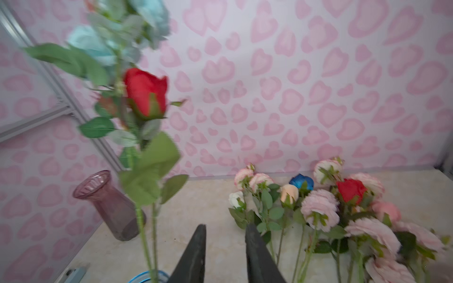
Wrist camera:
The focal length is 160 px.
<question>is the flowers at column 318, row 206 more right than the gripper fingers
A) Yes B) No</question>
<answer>A) Yes</answer>
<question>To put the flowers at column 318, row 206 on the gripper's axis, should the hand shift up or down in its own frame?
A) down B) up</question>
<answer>A) down</answer>
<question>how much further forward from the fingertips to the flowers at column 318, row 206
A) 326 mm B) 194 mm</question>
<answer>B) 194 mm</answer>
